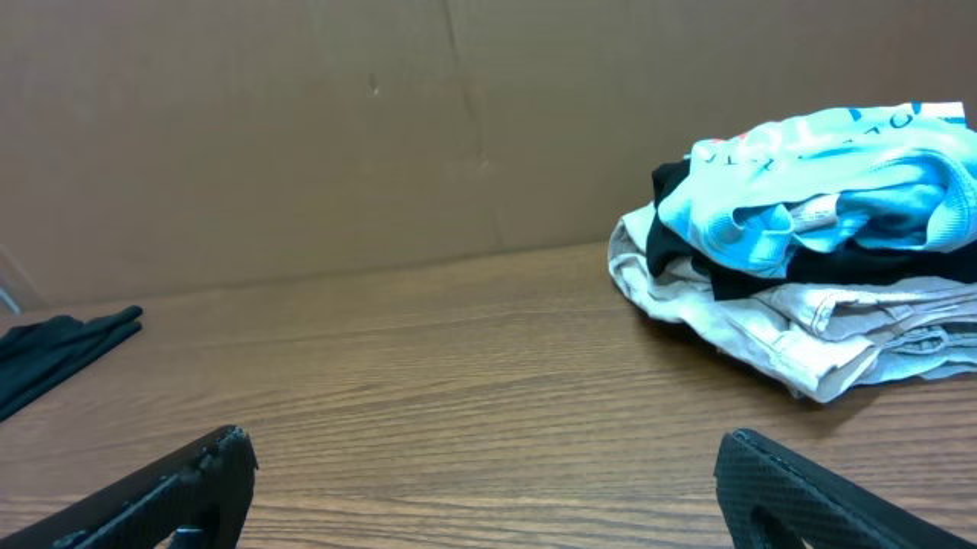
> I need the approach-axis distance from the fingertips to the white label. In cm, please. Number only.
22.0
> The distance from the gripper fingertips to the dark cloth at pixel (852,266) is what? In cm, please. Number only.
32.4
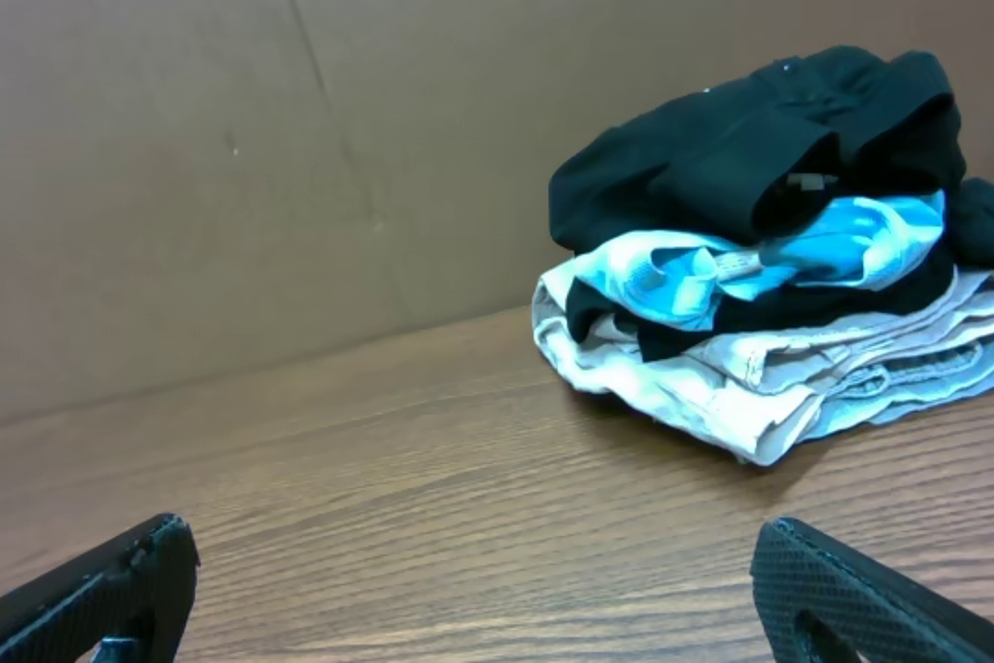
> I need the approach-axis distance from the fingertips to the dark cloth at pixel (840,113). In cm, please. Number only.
29.5
